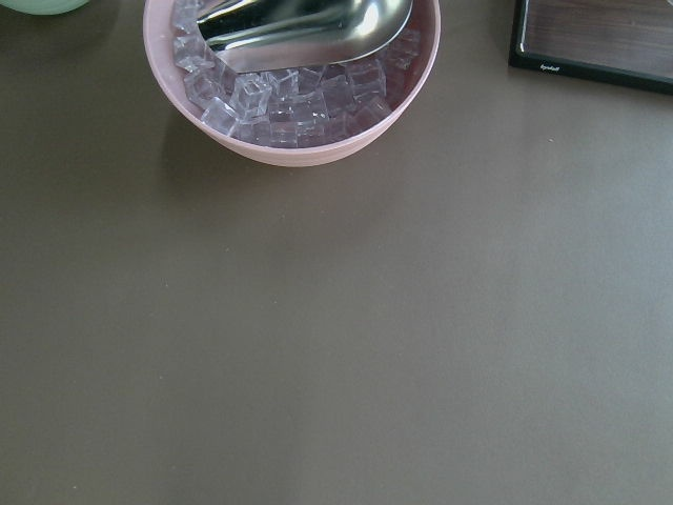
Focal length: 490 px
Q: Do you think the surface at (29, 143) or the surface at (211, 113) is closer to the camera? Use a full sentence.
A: Between the surface at (29, 143) and the surface at (211, 113), the lens is nearest to the surface at (211, 113).
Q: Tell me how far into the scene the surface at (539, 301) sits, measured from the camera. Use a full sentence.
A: The surface at (539, 301) appears at a camera distance of 37.8 centimetres.
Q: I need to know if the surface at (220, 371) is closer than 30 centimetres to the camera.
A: nope
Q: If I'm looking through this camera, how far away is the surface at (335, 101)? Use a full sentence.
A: The distance between the lens and the surface at (335, 101) is 34.6 centimetres.
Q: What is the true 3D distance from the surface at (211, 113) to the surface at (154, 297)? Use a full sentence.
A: The direct distance between the surface at (211, 113) and the surface at (154, 297) works out to 14.7 centimetres.
